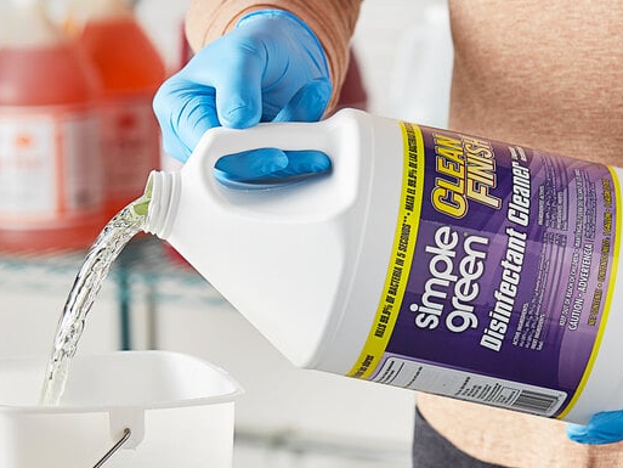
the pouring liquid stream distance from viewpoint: 117.4 cm
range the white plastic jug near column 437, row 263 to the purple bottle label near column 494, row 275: 3.4 cm
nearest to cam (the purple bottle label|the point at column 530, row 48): the purple bottle label
